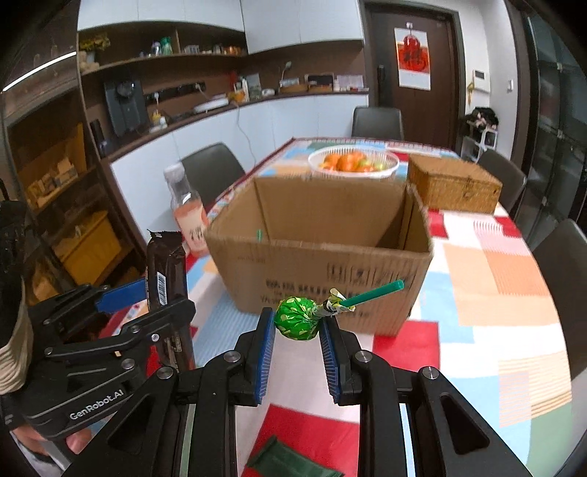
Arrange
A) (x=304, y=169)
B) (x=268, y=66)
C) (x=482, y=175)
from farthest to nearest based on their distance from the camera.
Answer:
1. (x=268, y=66)
2. (x=304, y=169)
3. (x=482, y=175)

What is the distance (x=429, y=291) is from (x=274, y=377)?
264mm

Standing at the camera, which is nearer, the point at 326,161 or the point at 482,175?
the point at 482,175

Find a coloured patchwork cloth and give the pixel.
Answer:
[495, 301]

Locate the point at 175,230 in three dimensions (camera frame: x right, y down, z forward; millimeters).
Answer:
(-645, -120, 1075)

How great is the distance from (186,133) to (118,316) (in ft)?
3.47

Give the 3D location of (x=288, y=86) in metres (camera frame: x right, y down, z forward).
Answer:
(-0.076, -1.526, 1.672)

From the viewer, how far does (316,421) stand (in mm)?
203

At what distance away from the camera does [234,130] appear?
139.7 centimetres

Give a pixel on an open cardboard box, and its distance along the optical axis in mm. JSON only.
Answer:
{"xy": [330, 235], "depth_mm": 364}

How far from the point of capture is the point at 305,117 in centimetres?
176.3

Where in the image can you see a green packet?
(290, 462)

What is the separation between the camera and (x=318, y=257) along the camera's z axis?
0.20 meters

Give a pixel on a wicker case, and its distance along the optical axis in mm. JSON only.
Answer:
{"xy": [454, 187], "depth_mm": 432}

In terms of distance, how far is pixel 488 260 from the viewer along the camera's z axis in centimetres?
33.6

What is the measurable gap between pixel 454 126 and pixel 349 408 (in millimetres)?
2574

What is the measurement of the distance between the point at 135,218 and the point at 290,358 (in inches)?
37.95

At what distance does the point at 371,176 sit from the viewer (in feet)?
1.59

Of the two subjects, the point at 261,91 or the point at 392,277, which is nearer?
the point at 392,277

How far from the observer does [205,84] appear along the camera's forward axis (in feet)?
4.83

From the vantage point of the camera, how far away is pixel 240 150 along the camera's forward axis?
1.53 m

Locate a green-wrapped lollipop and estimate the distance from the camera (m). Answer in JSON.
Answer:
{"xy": [296, 318], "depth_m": 0.109}
